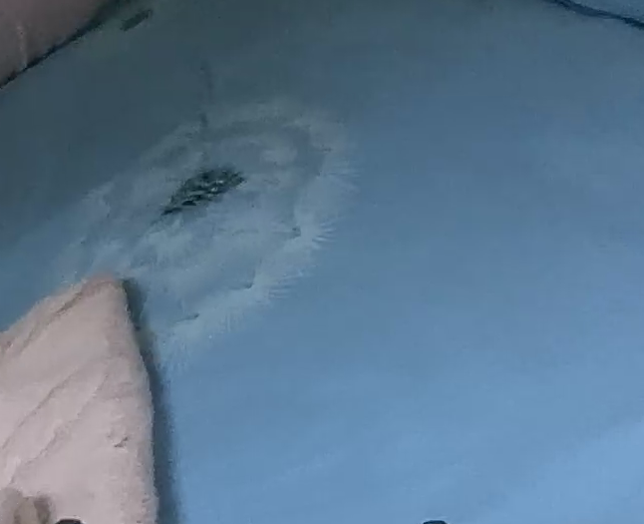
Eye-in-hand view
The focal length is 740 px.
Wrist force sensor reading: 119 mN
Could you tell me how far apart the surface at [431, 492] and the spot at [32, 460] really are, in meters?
0.153
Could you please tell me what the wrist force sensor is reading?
The wrist force sensor is reading 119 mN.
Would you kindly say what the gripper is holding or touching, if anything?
The gripper does not appear to be holding anything, though only small dark tips that may belong to it show at the bottom edge, so I can't tell whether it is touching the surface.
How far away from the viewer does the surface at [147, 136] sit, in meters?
0.487
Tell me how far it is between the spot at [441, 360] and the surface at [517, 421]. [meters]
0.038
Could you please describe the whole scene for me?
A broad blue surface fills most of the view, with a pale, frayed-looking patch around a small dark area towards the upper left. A soft, pale pink piece of material lies at the lower left, and part of another pinkish item shows in the top left corner. Small dark shapes are just visible along the bottom edge.
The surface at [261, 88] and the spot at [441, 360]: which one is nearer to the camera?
spot at [441, 360]
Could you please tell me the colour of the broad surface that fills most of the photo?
The broad surface is blue.
